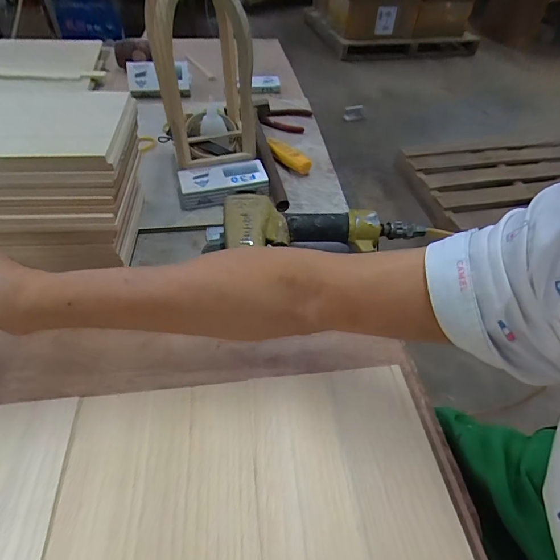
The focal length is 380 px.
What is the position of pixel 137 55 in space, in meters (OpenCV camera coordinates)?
(-0.331, -0.522, 0.893)

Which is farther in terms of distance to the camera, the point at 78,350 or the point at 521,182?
the point at 521,182

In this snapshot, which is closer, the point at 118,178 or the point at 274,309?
the point at 274,309

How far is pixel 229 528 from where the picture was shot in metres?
0.287

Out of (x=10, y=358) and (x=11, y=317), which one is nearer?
(x=11, y=317)

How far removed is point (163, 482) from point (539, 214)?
1.043ft

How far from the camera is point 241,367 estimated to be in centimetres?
38.5

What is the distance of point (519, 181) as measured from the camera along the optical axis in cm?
183.1

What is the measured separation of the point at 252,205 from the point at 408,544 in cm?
36.3

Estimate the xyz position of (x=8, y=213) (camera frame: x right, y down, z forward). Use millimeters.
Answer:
(-279, -68, 396)

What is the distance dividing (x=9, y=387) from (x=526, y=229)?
439 mm

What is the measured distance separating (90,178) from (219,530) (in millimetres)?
336

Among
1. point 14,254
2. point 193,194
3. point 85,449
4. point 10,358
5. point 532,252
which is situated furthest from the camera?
point 193,194

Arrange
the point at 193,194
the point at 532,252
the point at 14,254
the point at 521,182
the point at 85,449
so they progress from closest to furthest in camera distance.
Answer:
the point at 532,252 → the point at 85,449 → the point at 14,254 → the point at 193,194 → the point at 521,182

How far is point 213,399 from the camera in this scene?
0.351m

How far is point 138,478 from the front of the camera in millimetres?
304

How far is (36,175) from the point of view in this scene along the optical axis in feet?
1.242

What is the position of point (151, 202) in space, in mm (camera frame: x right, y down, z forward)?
(-195, -118, 584)

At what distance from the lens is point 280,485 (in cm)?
30.7

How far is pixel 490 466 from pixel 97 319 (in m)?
0.397

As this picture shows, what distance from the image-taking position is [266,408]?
1.140 feet

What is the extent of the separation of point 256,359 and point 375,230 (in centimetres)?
21.9

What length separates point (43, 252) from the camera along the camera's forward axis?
1.415 ft
